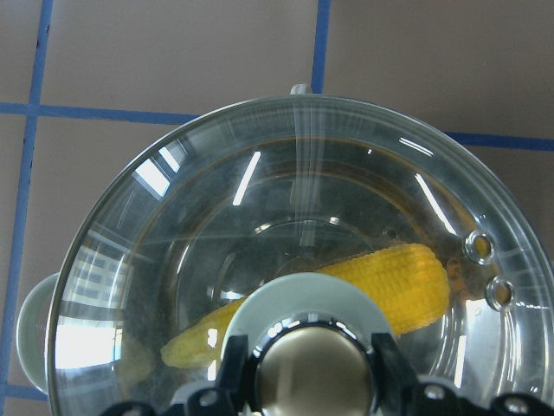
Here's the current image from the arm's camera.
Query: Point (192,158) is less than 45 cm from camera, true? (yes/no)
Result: yes
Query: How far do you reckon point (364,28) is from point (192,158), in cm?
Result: 20.9
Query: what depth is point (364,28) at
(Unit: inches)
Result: 13.1
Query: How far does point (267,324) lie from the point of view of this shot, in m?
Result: 0.155
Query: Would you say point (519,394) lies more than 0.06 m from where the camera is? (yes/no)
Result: yes
